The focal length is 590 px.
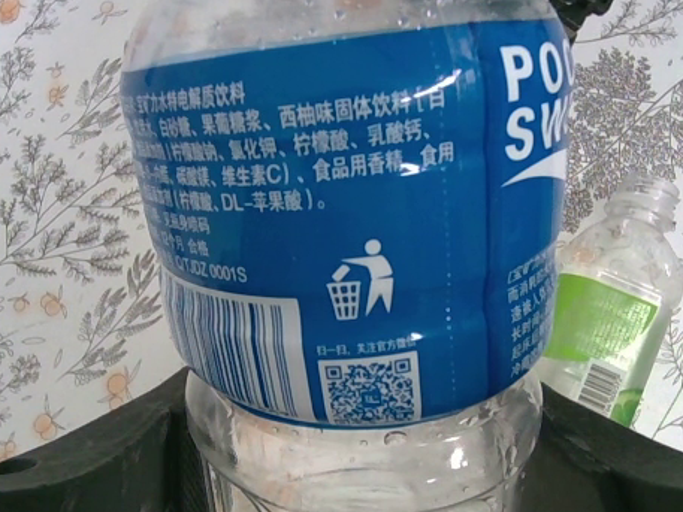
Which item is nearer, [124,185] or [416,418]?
[416,418]

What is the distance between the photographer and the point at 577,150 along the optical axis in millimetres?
331

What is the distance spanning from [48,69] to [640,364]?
0.375 meters

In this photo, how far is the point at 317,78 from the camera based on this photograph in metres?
0.062

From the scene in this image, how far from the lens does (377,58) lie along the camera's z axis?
62 mm

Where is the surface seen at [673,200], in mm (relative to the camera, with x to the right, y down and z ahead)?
(162, -27, 282)

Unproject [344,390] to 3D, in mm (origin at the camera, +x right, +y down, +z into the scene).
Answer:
(0, 17, 72)

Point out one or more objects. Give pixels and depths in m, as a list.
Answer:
- blue-labelled bottle [332, 224]: 0.066 m

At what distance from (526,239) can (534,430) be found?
3.7cm

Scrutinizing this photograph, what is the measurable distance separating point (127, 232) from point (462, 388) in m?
0.308

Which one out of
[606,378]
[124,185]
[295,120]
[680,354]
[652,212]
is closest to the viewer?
[295,120]

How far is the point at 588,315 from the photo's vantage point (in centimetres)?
25.8

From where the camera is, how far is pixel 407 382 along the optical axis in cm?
7.2

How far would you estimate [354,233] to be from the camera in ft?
0.218

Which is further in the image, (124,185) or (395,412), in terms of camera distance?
(124,185)

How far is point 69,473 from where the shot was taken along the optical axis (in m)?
0.071

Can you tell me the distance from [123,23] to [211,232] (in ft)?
1.168

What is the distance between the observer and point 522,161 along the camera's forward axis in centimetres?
7.2
